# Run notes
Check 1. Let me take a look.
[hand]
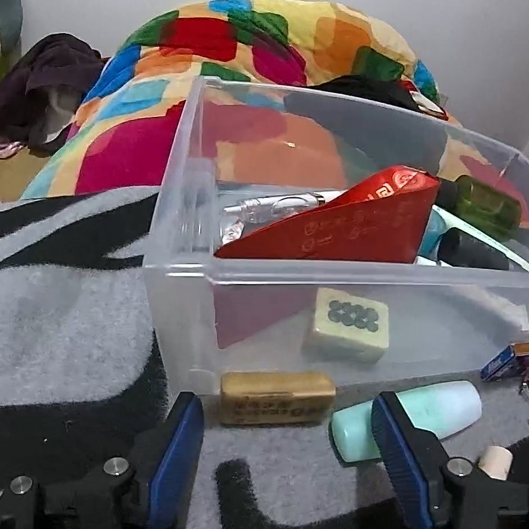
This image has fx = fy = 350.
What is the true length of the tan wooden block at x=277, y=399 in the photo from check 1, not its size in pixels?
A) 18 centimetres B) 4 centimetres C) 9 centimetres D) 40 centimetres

B

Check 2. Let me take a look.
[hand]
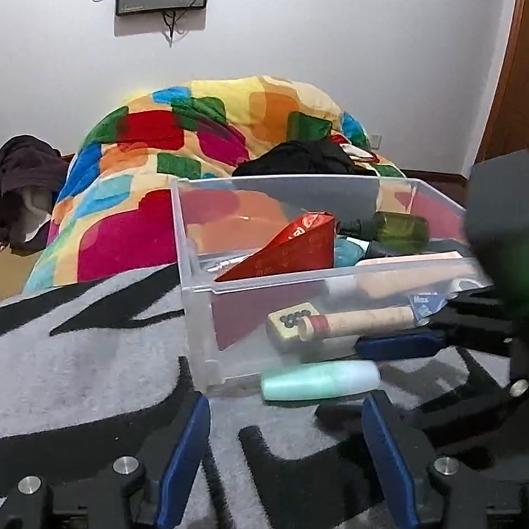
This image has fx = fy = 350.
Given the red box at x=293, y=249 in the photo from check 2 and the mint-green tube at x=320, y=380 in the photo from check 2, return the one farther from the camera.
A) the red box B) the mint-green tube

A

